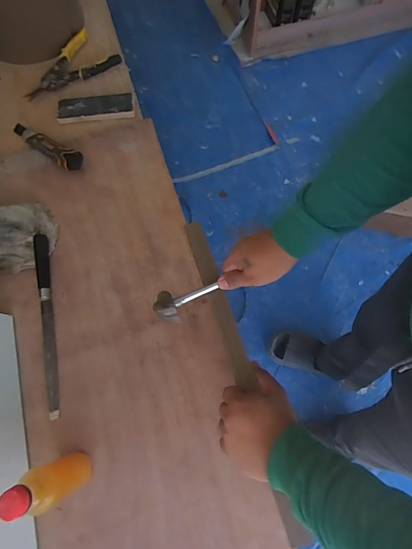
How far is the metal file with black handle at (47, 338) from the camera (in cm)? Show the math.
Endpoints: (40, 233), (54, 419)
True size ~ 33.2 cm
Size in pixels = sqrt((54 - 40)**2 + (419 - 233)**2) = 187 px
Focal length ~ 330 px
Depth = focal length * true size / size in pixels = 330 * 33.2 / 187 = 58.6 cm
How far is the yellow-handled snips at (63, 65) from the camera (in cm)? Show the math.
Endpoints: (86, 30), (28, 99)
True size ~ 21.7 cm
Size in pixels = sqrt((86 - 28)**2 + (99 - 30)**2) = 90 px
Depth = focal length * true size / size in pixels = 330 * 21.7 / 90 = 79.6 cm
